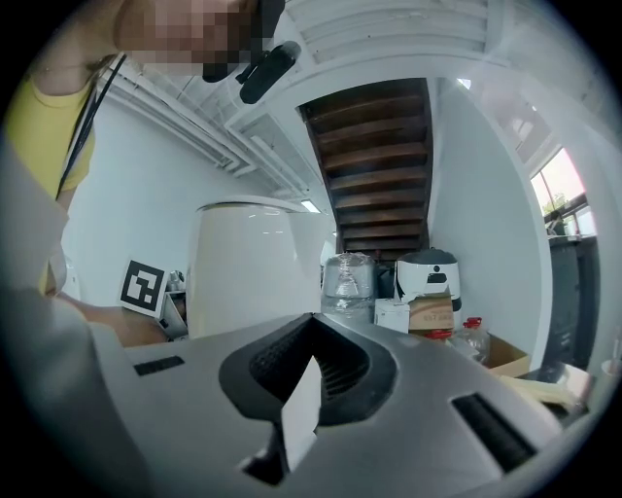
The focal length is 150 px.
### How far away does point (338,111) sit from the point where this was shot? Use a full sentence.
Looking through the camera, point (338,111) is about 1.2 metres away.

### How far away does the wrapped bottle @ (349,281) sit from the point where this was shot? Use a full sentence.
Looking through the camera, the wrapped bottle @ (349,281) is about 1.4 metres away.

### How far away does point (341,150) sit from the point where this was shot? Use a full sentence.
Looking through the camera, point (341,150) is about 1.5 metres away.

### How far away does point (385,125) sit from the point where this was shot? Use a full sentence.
Looking through the camera, point (385,125) is about 1.1 metres away.

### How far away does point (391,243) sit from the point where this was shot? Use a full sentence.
Looking through the camera, point (391,243) is about 2.2 metres away.

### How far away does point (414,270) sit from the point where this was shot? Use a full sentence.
Looking through the camera, point (414,270) is about 1.1 metres away.

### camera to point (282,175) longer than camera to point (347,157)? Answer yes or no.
Yes

